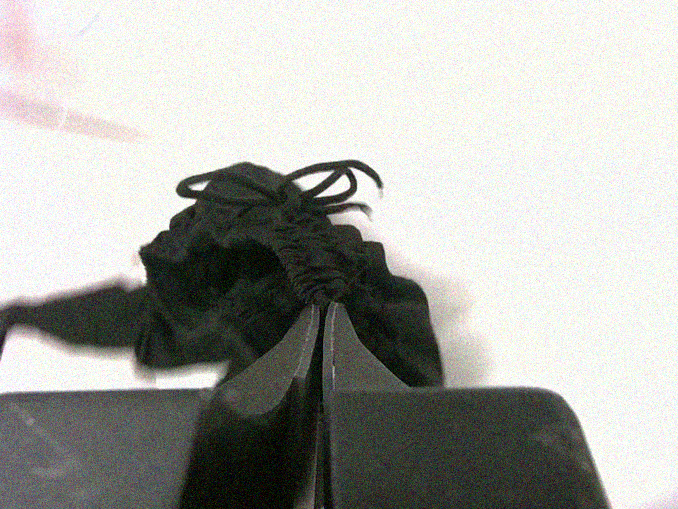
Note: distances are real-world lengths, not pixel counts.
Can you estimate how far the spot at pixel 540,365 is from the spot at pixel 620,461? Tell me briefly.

Roughly 7.9 centimeters in a straight line.

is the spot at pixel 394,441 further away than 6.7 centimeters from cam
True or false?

False.

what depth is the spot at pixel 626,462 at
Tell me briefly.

Somewhere near 28.4 centimeters.

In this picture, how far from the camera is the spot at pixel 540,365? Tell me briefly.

Roughly 32.8 centimeters.

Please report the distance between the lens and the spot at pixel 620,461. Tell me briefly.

Around 28.7 centimeters.

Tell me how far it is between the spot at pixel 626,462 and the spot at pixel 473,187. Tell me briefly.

23.5 centimeters or so.

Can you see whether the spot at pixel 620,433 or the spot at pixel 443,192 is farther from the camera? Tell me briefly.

The spot at pixel 443,192 sits farther back.

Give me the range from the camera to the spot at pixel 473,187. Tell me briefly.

The depth is 37.2 centimeters.

